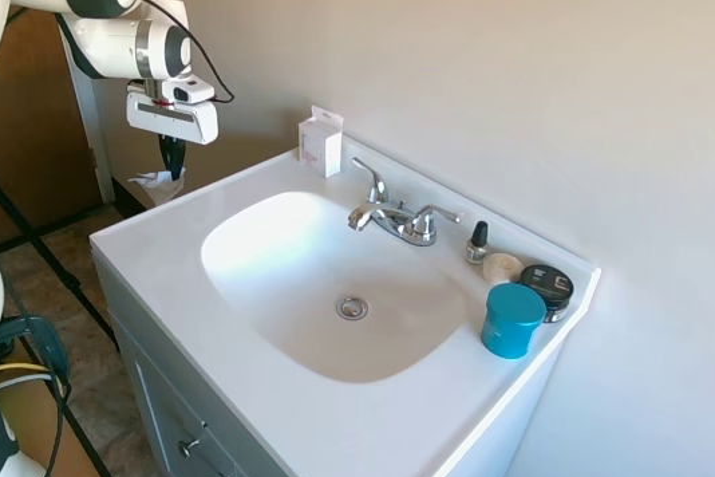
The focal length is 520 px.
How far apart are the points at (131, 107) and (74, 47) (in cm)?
23.4
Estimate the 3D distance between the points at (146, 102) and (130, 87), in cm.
5.8
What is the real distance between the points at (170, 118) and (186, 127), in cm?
4.0
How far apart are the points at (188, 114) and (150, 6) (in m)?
0.20
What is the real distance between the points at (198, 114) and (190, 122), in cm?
3.4
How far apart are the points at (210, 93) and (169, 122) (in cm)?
10.3
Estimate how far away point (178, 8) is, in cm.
90.7
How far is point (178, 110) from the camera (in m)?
0.98
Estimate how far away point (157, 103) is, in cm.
97.6
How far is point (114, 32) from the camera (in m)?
0.83
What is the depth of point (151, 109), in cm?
100.9
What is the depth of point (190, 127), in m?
0.98
